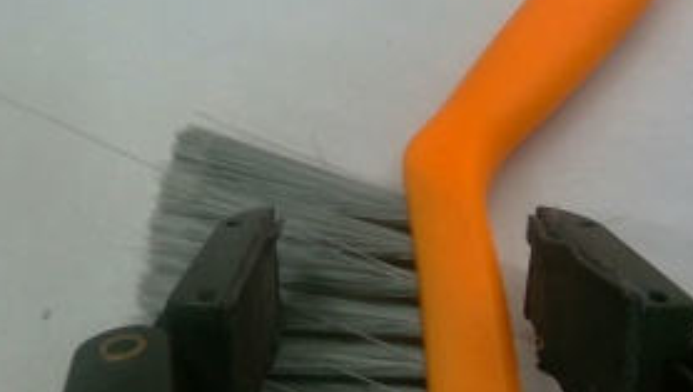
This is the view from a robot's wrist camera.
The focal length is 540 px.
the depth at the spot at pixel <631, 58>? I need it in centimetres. 13.8
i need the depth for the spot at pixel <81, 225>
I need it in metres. 0.151
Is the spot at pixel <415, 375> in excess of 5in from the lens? no
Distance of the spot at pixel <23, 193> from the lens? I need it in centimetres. 16.0
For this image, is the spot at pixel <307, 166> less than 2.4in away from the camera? no
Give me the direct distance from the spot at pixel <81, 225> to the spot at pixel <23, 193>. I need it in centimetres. 2.5
